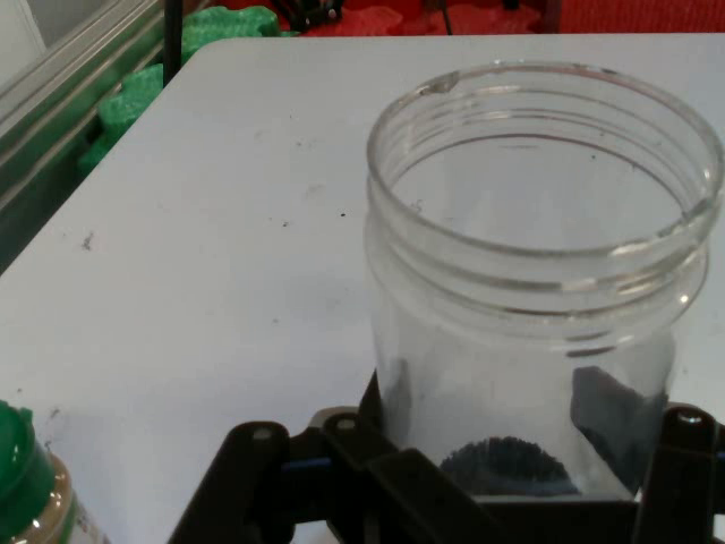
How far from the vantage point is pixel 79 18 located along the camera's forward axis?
781 millimetres

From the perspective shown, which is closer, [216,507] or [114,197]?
[216,507]

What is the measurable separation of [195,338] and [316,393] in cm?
7.9

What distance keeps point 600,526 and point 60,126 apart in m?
0.67

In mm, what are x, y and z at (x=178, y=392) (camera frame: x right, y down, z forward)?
(-90, 59, 337)

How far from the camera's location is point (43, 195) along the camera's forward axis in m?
0.66

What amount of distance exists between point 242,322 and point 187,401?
0.06 metres

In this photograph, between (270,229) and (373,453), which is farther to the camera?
(270,229)

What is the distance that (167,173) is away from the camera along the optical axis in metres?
0.49

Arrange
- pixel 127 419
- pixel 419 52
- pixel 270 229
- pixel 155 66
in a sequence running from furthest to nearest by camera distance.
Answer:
pixel 155 66 → pixel 419 52 → pixel 270 229 → pixel 127 419

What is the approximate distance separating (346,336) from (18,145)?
41.6 centimetres

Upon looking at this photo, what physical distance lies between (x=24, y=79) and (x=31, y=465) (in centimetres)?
57.8

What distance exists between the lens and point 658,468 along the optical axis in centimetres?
11.9

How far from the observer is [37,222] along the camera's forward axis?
661 mm

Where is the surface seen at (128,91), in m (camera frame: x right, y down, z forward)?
(-0.244, -0.189, 0.720)

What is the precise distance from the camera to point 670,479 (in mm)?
116

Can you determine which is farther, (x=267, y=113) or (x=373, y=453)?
(x=267, y=113)

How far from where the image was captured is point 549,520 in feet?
0.37

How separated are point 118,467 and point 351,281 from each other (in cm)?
15.2

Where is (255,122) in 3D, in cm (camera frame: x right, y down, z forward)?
(-8.3, -11.6, 53.4)

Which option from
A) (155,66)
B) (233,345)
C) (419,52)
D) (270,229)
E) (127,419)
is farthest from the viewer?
(155,66)

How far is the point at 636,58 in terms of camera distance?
0.55 metres

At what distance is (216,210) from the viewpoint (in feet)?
1.48
